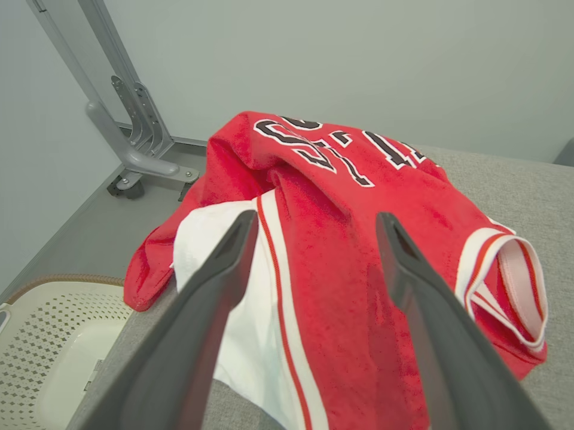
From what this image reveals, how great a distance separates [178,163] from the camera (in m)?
0.873

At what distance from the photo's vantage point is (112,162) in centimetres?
75.7

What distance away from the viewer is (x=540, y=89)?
1.462 feet

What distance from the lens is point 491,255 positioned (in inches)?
5.59

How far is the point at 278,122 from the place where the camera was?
20.6cm

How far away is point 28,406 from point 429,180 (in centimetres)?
69.6

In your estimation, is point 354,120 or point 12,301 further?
point 354,120

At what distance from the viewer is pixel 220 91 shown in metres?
0.682

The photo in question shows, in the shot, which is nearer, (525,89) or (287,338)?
(287,338)

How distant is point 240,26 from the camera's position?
0.548 m

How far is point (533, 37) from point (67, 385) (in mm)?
955

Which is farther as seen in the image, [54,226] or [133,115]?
[133,115]

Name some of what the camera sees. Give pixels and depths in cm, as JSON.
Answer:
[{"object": "cream plastic basket", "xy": [15, 359], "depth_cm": 48.1}, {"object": "grey metal frame leg", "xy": [122, 137], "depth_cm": 75.0}]

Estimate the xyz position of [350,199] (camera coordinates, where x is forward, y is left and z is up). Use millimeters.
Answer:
(149, -33, 8)

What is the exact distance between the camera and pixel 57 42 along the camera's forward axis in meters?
0.567

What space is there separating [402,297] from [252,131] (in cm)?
15.1

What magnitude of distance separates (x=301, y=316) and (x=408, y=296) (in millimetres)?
81

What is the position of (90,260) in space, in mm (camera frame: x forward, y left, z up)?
(700, 453, -106)
